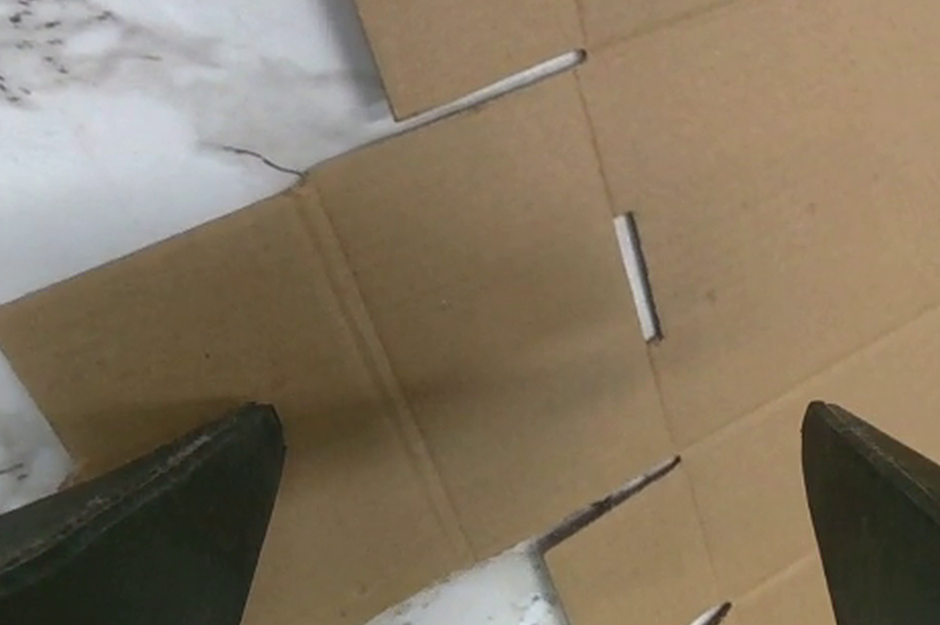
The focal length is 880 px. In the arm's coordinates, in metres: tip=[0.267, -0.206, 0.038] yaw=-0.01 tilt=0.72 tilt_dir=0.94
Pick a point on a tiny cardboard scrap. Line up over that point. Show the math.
Tiny cardboard scrap: at (922, 21)
Spot straight below the gripper: (482, 372)
Error right in the picture ≈ 0.104 m
Error up in the picture ≈ 0.066 m
Picture right, in the arm's axes = (cos(yaw), sin(yaw)) = (cos(-0.01), sin(-0.01)) = (1.000, -0.010)
Picture up, in the arm's axes = (-sin(yaw), cos(yaw)) = (0.010, 1.000)
Move = error right × picture right + error up × picture up = 0.104 × (1.000, -0.010) + 0.066 × (0.010, 1.000) = (0.105, 0.065) m
Goal = tip + move = (0.267, -0.206) + (0.105, 0.065) = (0.372, -0.141) m
Distance to move = √(0.105² + 0.065²) = 0.123 m
Lined up before the move (within 0.02 m)? 0.123 ≥ 0.02, so no
